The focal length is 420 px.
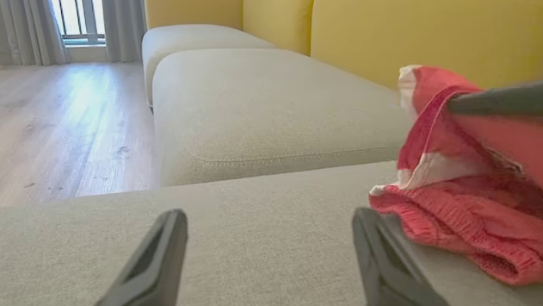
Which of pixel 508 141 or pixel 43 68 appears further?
pixel 43 68

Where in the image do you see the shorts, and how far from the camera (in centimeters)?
(526, 204), 29.1 centimeters

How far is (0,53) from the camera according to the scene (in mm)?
3299

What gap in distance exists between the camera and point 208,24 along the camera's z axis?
270.3cm

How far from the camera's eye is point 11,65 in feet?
10.933

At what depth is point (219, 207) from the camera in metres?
0.388

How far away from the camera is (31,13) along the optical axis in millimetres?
3274

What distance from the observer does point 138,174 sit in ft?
4.704

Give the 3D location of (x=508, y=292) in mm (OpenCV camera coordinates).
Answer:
(156, 92, 269)

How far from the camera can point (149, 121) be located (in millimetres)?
1986

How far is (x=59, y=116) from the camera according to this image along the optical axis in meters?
2.027

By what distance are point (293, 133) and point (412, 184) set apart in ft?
1.279

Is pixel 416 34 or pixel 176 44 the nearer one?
pixel 416 34

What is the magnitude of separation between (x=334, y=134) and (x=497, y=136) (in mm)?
430

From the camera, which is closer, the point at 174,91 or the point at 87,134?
the point at 174,91

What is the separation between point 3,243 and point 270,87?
68.3 centimetres

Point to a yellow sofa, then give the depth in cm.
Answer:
(447, 6), 91.7 cm

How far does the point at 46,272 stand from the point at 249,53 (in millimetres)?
1189

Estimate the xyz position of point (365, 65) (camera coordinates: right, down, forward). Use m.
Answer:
(0.278, -0.256, 1.276)
